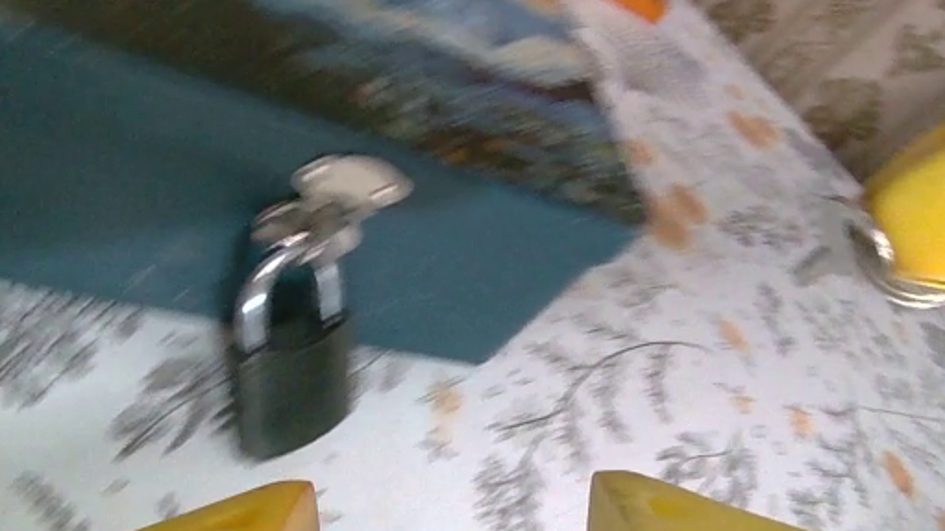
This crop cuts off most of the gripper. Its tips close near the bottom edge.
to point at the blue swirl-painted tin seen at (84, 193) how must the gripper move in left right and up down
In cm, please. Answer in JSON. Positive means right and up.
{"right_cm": -7.3, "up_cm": 1.9}
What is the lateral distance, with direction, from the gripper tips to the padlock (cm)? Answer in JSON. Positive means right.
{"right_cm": -3.5}
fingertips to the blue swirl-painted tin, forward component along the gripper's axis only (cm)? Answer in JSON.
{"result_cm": 6.4}
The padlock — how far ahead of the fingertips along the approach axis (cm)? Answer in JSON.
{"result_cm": 6.3}
